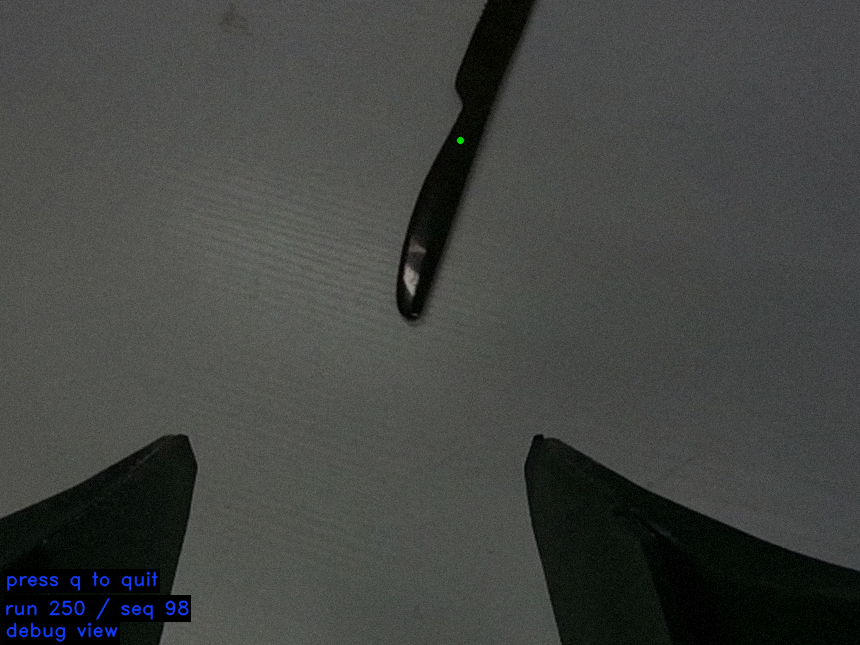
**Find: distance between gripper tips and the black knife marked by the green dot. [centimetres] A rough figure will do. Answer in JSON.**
{"answer_cm": 17}

